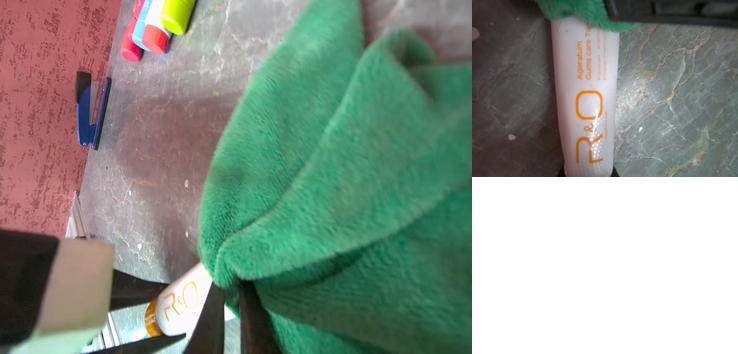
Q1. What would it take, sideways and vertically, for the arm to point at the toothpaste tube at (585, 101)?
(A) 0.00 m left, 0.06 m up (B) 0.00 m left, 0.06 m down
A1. A

